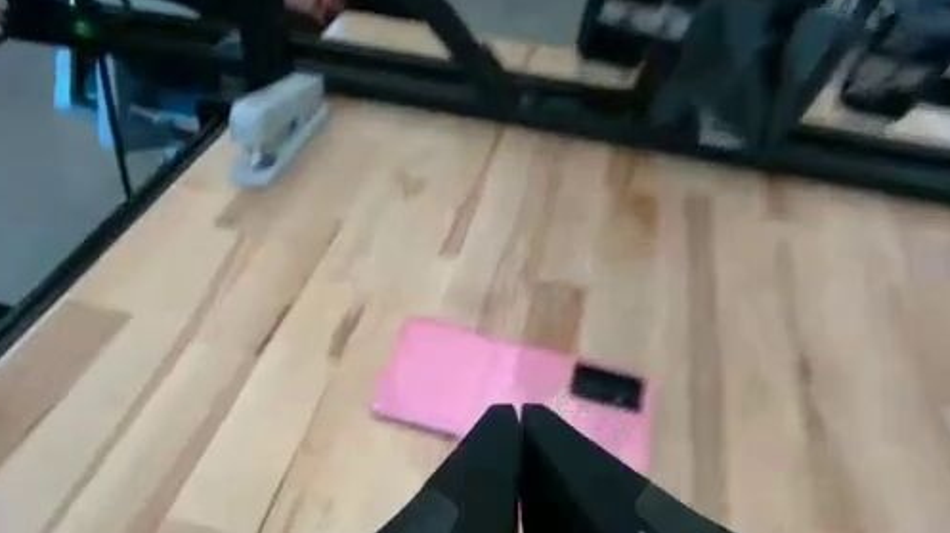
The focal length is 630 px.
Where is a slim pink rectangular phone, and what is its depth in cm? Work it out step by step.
Position in the image: (455, 373)
Opposite edges: (388, 363), (650, 432)
Apparent span = sqrt((650 - 388)**2 + (432 - 363)**2) = 271 px
Physical span ~ 15.1 cm
Distance = focal length * physical span / apparent span = 630 * 15.1 / 271 = 35.1 cm
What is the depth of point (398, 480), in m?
0.31
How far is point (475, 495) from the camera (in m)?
0.07
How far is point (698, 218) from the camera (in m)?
0.47
